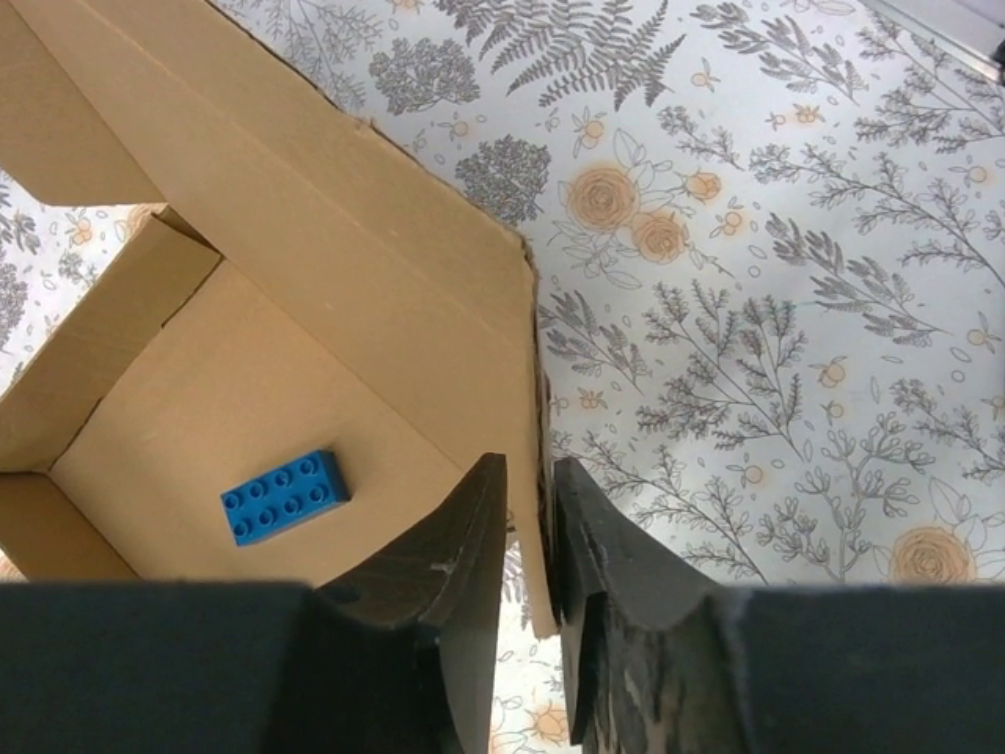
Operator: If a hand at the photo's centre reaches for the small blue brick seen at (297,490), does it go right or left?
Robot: Left.
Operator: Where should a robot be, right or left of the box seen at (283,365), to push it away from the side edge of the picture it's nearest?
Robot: Left.
